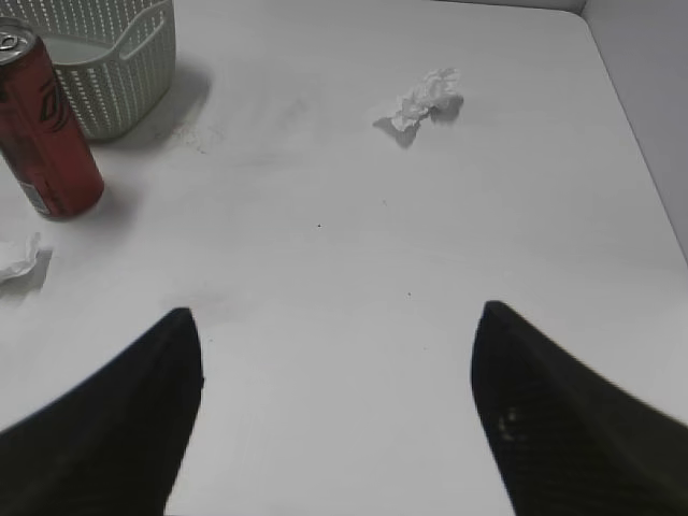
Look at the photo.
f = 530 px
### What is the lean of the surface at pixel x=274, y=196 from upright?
~90°.

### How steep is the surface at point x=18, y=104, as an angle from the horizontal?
~89°.

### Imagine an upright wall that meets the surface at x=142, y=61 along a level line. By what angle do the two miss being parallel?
~8°.

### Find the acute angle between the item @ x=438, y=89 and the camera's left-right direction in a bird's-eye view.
~36°.

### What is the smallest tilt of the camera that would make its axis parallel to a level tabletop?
~55°.

